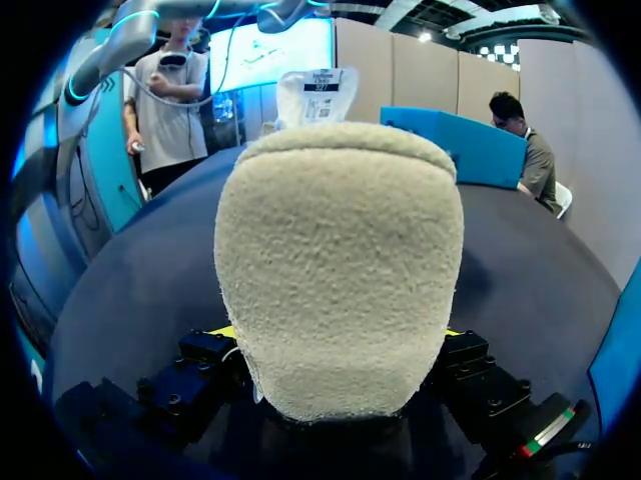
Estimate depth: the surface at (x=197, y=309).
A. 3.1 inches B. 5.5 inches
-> B.
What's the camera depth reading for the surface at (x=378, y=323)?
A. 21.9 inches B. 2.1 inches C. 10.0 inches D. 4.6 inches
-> B.
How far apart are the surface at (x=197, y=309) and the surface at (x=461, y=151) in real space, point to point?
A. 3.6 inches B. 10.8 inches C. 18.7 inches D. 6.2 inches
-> C.
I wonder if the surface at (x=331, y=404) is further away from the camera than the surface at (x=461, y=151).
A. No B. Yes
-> A.
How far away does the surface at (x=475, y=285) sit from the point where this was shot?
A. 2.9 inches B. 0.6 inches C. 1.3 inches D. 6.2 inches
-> D.
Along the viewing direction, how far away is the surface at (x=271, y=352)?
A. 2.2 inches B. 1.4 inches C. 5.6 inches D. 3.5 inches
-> A.
